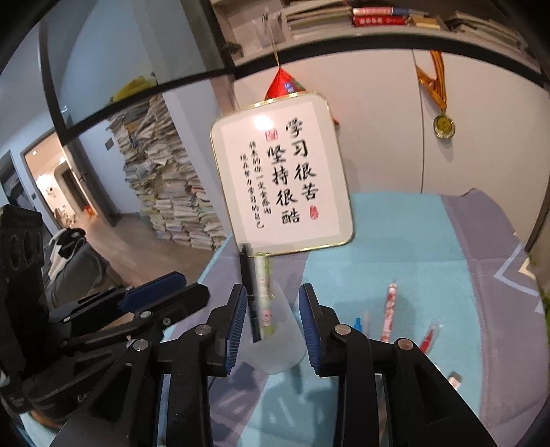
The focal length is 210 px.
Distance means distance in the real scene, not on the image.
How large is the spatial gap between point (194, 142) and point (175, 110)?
142mm

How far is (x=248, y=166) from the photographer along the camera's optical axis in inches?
12.31

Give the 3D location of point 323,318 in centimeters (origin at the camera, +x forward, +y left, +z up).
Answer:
(8.6, -2.2, -3.7)

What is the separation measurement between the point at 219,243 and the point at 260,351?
3.501 ft

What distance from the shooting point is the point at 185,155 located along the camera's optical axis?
0.83m

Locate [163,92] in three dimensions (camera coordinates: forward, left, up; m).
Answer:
(0.349, 0.247, 0.321)

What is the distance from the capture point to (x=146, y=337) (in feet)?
0.27

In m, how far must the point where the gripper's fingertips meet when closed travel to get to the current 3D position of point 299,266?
0.19

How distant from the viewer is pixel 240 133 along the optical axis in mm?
301

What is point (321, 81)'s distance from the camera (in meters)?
0.42

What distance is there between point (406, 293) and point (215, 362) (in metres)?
0.25

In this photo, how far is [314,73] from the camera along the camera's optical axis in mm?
414

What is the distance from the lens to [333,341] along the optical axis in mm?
73

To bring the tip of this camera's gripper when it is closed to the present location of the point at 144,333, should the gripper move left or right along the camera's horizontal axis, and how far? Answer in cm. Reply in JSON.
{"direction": "left", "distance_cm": 6.8}

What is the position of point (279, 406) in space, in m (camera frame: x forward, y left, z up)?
(0.167, -0.006, -0.178)

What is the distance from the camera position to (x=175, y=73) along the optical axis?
375 mm

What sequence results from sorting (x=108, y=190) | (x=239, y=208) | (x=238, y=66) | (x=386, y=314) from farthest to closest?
(x=108, y=190) → (x=238, y=66) → (x=239, y=208) → (x=386, y=314)

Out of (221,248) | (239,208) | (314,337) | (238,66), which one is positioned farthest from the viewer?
(238,66)

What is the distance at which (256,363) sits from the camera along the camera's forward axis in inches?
6.84

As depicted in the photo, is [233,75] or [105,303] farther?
[233,75]

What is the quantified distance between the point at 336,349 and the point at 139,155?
1358 millimetres

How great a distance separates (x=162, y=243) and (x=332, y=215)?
1618 millimetres

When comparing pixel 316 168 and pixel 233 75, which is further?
pixel 233 75

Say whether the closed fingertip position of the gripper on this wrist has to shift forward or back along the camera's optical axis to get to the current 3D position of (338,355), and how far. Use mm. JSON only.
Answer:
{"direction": "back", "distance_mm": 63}

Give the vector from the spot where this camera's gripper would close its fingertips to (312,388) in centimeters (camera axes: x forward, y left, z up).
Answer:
(4.6, -3.9, -12.3)

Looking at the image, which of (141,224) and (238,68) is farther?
(141,224)

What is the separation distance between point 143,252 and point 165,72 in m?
1.58
